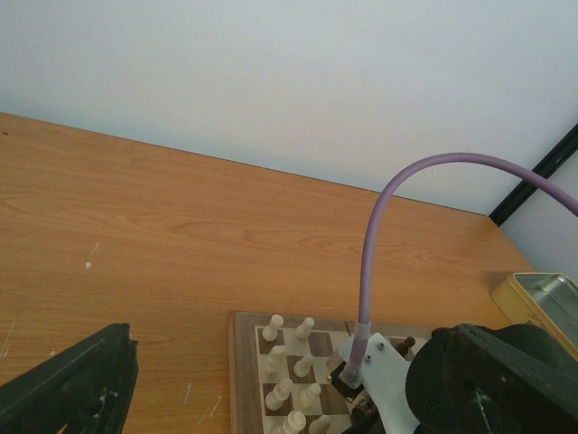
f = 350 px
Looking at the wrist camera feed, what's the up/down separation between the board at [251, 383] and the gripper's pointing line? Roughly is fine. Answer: Go 22 cm down.
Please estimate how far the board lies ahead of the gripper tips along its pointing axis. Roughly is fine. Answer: That'd be 17 cm.
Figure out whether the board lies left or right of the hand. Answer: Left.
